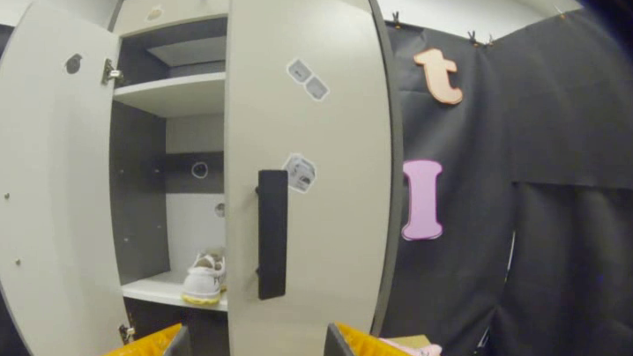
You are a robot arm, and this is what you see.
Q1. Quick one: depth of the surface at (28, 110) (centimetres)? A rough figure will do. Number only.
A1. 21

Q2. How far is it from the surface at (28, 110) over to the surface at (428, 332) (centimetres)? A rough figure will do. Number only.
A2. 142

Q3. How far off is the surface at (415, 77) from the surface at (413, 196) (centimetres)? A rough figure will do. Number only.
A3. 52

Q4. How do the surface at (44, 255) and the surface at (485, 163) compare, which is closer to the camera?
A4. surface at (44, 255)

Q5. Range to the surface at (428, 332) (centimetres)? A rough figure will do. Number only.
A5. 97

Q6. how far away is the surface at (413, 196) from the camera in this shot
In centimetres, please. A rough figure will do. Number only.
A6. 99

